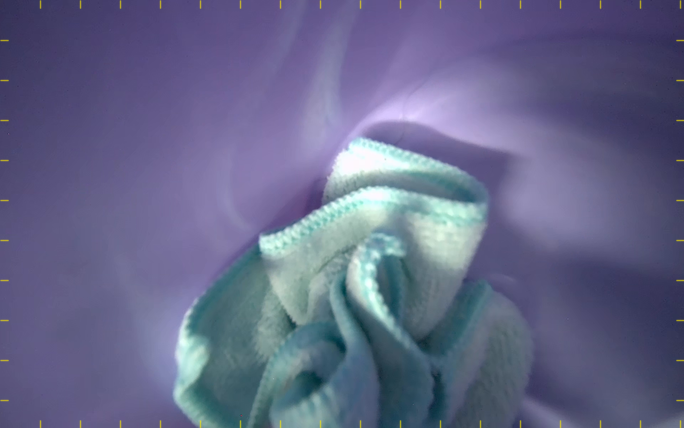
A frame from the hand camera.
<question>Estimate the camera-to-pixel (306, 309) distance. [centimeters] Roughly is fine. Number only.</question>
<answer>8</answer>
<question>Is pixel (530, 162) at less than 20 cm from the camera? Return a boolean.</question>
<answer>true</answer>
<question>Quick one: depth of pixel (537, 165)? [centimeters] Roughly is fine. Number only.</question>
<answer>8</answer>
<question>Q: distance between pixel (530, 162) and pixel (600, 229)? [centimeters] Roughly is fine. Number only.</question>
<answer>3</answer>
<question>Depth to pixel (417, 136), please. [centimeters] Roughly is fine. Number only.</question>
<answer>8</answer>
